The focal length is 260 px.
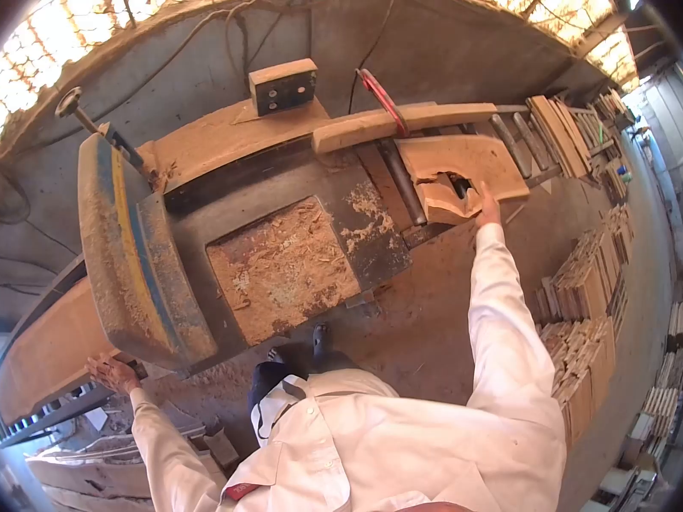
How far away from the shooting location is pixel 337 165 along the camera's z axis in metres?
0.696

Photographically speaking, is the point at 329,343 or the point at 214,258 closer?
the point at 214,258

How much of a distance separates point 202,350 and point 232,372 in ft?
3.680

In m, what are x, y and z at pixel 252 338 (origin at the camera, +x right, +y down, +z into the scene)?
(-0.210, 0.193, 0.572)

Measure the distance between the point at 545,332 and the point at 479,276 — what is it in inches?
76.11

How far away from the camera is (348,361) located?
1495 mm

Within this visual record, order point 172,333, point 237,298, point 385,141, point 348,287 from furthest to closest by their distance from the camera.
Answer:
point 385,141, point 348,287, point 237,298, point 172,333

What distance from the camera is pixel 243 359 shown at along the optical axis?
1.357 meters

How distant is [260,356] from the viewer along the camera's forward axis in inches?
54.76

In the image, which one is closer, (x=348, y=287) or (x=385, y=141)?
(x=348, y=287)

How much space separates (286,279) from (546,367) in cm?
55.9

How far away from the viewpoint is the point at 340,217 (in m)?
0.660

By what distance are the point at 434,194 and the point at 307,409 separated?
22.81 inches

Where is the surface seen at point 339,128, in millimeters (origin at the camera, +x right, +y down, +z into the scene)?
(-4, -320, 598)

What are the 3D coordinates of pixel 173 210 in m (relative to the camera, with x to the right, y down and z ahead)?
(-0.424, -0.120, 0.556)

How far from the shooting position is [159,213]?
0.457 m

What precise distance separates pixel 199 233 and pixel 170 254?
14.5 centimetres

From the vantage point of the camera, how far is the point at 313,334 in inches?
57.51

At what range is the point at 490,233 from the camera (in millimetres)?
522

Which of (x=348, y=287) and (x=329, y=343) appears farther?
(x=329, y=343)

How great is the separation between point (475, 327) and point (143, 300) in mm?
573

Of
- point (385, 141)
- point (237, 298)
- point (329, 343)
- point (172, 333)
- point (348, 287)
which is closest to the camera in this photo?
point (172, 333)

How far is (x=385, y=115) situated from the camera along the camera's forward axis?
63.6cm
